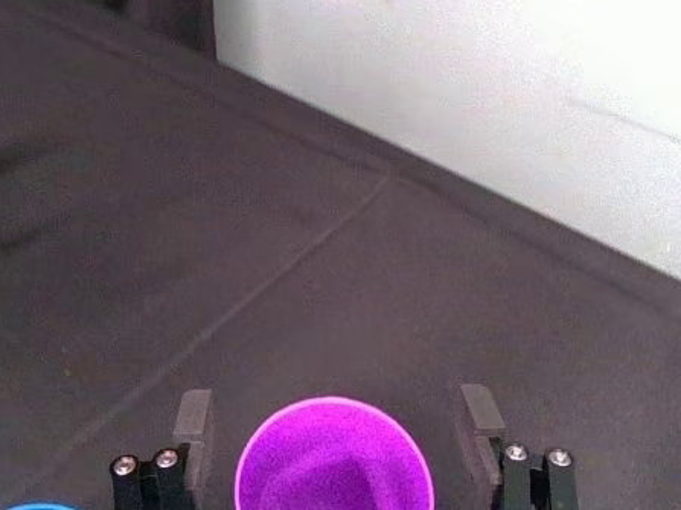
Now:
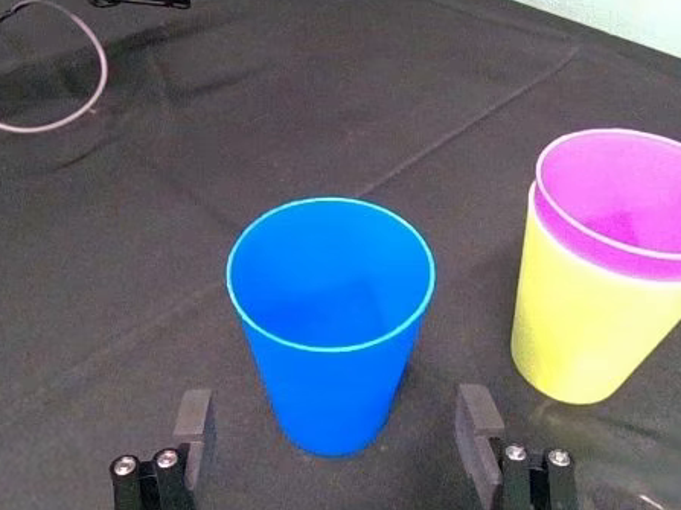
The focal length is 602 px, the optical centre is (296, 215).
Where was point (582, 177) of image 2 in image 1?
[305, 439]
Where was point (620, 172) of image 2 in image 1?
[340, 433]
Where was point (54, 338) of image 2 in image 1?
out of view
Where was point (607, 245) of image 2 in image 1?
out of view
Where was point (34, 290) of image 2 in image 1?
out of view
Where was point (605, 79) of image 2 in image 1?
[408, 217]
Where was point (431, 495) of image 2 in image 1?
out of view
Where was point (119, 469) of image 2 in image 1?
on the gripper
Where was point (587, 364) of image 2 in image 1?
out of view
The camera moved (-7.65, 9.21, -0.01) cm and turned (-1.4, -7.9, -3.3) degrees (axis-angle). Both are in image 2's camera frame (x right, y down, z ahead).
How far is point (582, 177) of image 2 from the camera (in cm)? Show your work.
In image 1: (305, 439)
Lens distortion: small
With the camera's turn undone = (305, 439) rotated by (1.4, 7.9, 3.3) degrees = (376, 427)
Parallax in y = 427 - 177 = 250 px
Pixels from centre = 427 - 215 = 212 px
Depth = (focal length × move down - pixels from centre × move ahead) / parallax = (602 × 9.21 - 212 × (-0.01)) / 250 = (5544.42 - (-2.12)) / 250 = 5546.54 / 250 = 22.2 cm
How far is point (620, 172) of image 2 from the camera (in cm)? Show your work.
In image 1: (340, 433)
Lens distortion: small
With the camera's turn undone = (340, 433) rotated by (1.4, 7.9, 3.3) degrees = (412, 425)
Parallax in y = 425 - 172 = 253 px
Pixels from centre = 425 - 215 = 210 px
Depth = (focal length × move down - pixels from centre × move ahead) / parallax = (602 × 9.21 - 210 × (-0.01)) / 253 = (5544.42 - (-2.1)) / 253 = 5546.52 / 253 = 21.9 cm
